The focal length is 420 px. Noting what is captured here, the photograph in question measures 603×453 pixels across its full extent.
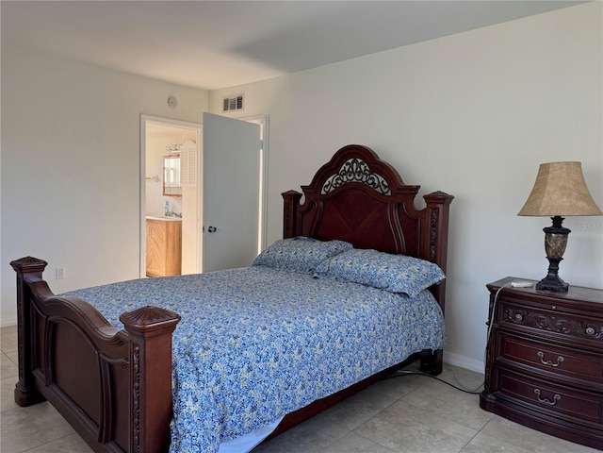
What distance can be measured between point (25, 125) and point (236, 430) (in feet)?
11.8

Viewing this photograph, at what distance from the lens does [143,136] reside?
4672mm

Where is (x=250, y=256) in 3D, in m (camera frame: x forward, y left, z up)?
(4.61, 0.56, -0.32)

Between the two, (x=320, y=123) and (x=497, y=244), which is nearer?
(x=497, y=244)

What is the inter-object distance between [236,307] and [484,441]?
4.92ft

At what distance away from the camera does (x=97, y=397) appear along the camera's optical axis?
6.01 ft

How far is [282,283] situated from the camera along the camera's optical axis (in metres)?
2.90

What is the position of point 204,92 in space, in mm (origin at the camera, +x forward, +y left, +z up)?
(5195, 1187, 1638)

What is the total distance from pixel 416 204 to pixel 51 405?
2.85 m

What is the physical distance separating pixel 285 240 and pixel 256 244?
996 millimetres

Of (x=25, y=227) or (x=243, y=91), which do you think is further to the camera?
(x=243, y=91)

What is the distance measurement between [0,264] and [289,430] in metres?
3.13

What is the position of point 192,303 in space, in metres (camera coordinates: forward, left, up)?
(2.30, 0.59, -0.42)

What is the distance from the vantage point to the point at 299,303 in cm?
236

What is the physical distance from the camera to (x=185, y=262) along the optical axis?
18.8 feet

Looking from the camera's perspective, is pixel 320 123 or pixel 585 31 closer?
pixel 585 31

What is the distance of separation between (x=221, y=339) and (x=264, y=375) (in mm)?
239

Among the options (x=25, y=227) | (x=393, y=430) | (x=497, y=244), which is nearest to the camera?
(x=393, y=430)

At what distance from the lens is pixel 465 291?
127 inches

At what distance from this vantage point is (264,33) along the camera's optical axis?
324 centimetres

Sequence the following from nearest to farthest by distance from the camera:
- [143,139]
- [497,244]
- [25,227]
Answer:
[497,244] < [25,227] < [143,139]

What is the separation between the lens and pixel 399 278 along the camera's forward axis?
2.72m

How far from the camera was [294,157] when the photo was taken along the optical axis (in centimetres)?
433
